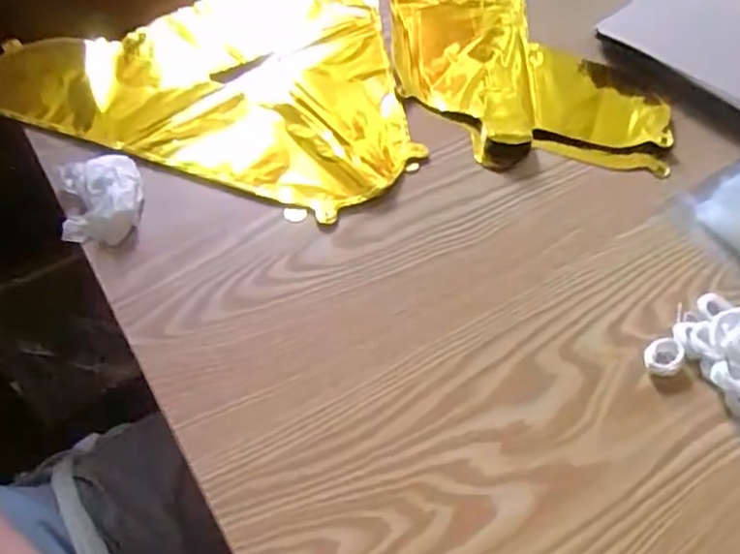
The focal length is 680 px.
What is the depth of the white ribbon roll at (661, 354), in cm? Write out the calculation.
Edges: (643, 357), (685, 357)
Actual size: about 2.9 cm
Size in pixels = 685 - 643 = 42 px
Distance from the camera = focal length * actual size / size in pixels = 680 * 2.9 / 42 = 47.0 cm
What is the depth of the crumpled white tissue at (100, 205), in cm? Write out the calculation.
Edges: (109, 154), (109, 246)
Actual size: about 7.0 cm
Size in pixels = 246 - 154 = 92 px
Distance from the camera = focal length * actual size / size in pixels = 680 * 7.0 / 92 = 51.7 cm
